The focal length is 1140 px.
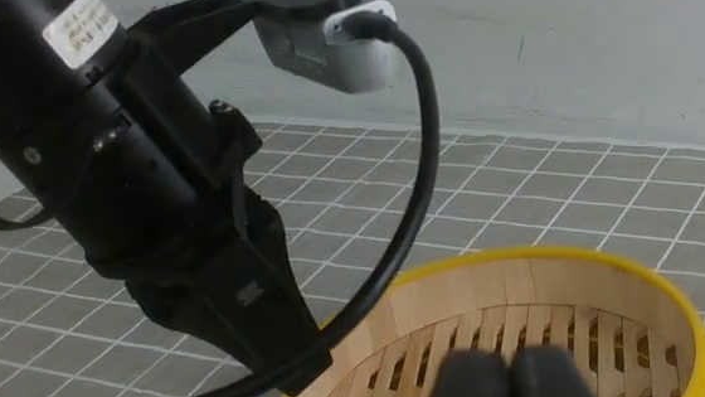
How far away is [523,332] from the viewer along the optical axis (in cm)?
66.2

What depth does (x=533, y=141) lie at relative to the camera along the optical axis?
0.985 meters

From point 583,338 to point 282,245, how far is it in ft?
0.988

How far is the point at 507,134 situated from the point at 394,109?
129 millimetres

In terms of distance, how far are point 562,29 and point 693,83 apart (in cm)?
11.5

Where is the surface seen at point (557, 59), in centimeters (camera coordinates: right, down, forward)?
(16.9, -11.4, 92.8)

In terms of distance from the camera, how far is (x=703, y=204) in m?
0.824

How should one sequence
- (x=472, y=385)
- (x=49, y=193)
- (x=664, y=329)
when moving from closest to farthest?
1. (x=472, y=385)
2. (x=49, y=193)
3. (x=664, y=329)

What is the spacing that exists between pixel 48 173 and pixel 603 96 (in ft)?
2.134

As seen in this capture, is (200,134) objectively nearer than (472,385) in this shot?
No

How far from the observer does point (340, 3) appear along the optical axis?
15.03 inches

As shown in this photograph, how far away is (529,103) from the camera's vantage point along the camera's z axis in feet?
3.168

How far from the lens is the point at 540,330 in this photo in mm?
661

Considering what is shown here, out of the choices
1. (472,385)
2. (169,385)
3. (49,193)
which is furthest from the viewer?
(169,385)

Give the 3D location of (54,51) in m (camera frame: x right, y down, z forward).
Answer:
(-0.083, -0.042, 0.329)

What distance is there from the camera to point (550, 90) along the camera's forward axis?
94.7 cm

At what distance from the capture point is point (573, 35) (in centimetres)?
90.7

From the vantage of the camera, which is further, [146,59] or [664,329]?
[664,329]

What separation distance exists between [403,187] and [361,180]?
5.1 centimetres

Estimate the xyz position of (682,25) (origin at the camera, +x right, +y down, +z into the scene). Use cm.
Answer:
(25.2, -13.1, 84.8)

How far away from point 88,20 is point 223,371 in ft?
1.574

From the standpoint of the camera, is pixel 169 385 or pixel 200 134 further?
pixel 169 385

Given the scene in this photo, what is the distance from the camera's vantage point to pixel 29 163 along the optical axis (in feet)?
1.127
